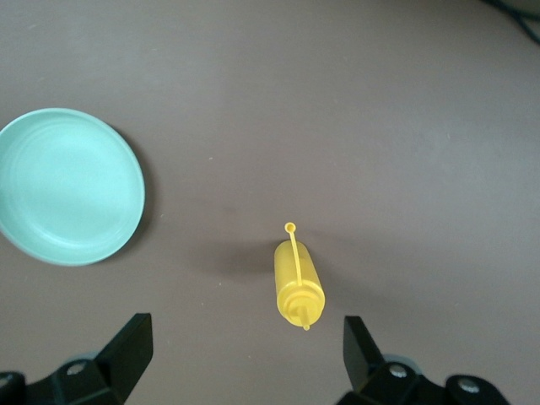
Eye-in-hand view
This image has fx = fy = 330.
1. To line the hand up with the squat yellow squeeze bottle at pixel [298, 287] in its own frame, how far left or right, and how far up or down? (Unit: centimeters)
3.7 centimeters to the right; 3.9 centimeters down
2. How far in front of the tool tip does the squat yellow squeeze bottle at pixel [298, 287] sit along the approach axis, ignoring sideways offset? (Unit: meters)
0.149 meters
